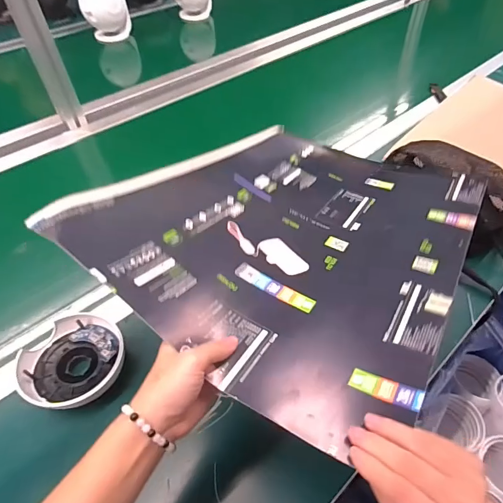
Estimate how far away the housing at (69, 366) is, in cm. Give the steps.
Endpoints: (16, 359), (124, 359)
Actual size ≈ 13.0 cm
Size in the image = 124 - 16 = 108 px
Focal length ≈ 370 px
Depth = focal length * actual size / size in the image = 370 * 13.0 / 108 = 44.5 cm
